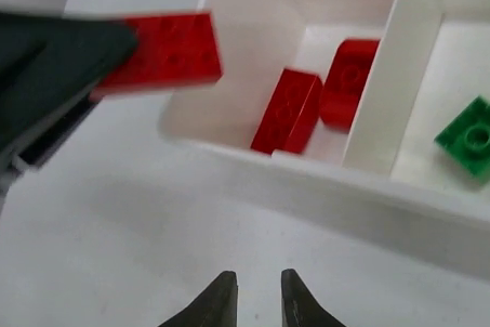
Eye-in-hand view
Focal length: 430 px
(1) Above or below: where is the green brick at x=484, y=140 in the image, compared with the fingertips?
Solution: above
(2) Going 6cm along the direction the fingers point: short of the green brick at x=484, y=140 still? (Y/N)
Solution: Y
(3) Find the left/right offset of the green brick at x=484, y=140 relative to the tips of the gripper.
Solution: 11.8cm to the right
